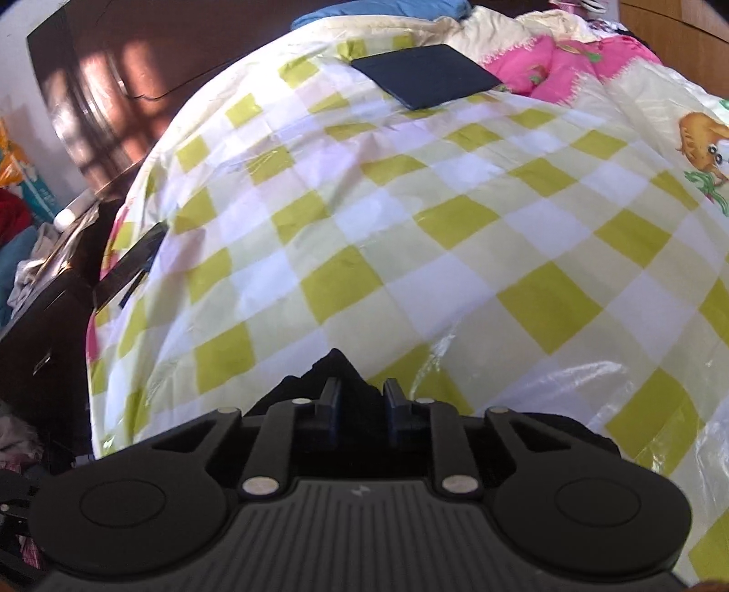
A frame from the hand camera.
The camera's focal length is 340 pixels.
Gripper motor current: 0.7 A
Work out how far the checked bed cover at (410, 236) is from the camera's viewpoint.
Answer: 26.3 cm
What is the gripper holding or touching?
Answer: The gripper seems to be holding or touching some black fabric.
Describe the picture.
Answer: A black gripper is at some dark cloth in front of a surface with a green and white checked cover, with a dark flat object, a pink patterned cloth and other items further back.
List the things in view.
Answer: Black gripper, black cloth, checked cover, dark flat square object, pink and white patterned cloth, blue cloth, dark furniture
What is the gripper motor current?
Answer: 0.7 A
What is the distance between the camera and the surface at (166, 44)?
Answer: 47.1 cm
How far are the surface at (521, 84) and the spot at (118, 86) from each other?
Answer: 80.9 cm
